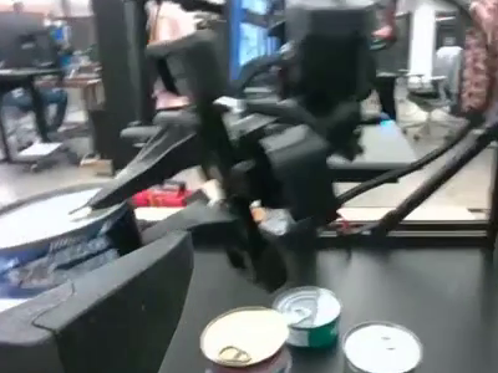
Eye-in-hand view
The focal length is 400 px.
- What is the lateral distance, with direction, from the gripper tips to the can at column 382, row 347?
(A) right: 2.7 inches
(B) left: 2.7 inches
- A
- The tin at column 34, row 244: left or right of the hand?
(A) right
(B) left
- B
- How far ahead of the fingertips, in the direction they point, is the can at column 382, row 347?
(A) 10.1 inches
(B) 16.8 inches
- A
